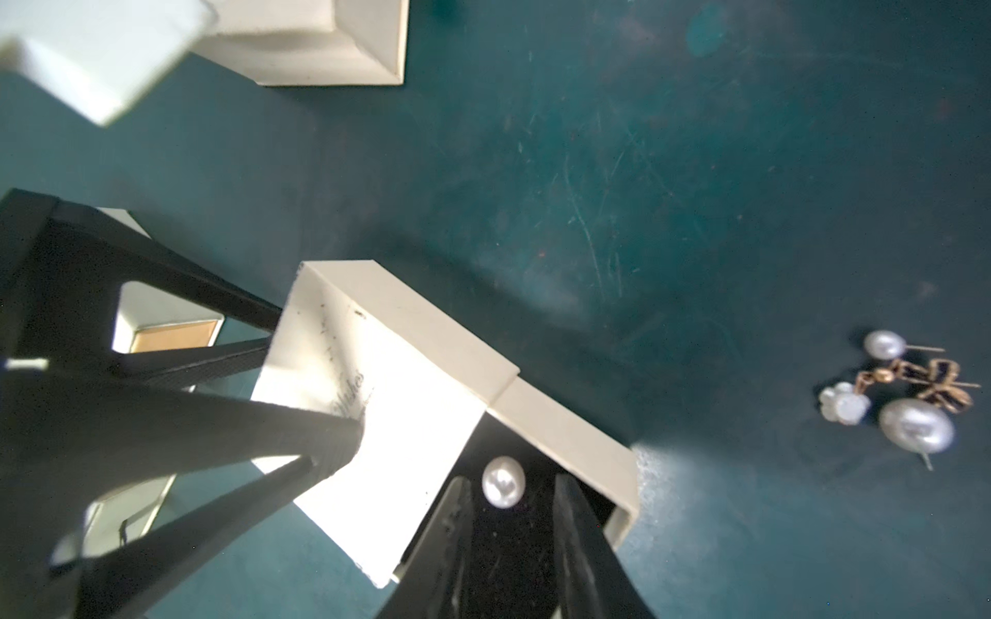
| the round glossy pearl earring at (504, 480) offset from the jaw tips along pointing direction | 8 millimetres |
